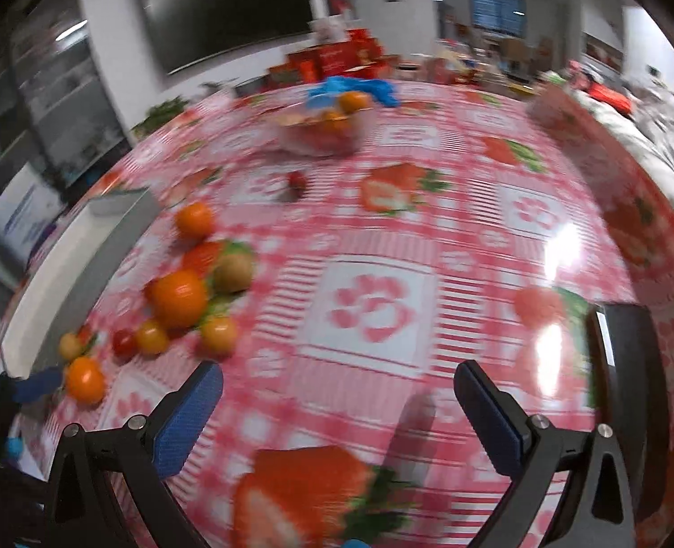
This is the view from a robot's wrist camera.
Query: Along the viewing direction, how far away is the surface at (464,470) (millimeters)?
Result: Maybe 93mm.
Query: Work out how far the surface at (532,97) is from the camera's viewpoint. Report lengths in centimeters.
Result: Depth: 54.5cm.
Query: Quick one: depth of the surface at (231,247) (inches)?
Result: It's about 8.3in away.
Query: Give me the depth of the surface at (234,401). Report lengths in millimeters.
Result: Estimated at 132mm.
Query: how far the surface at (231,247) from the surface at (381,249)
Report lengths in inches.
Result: approx 4.6in
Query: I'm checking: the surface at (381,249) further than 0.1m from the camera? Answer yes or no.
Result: yes
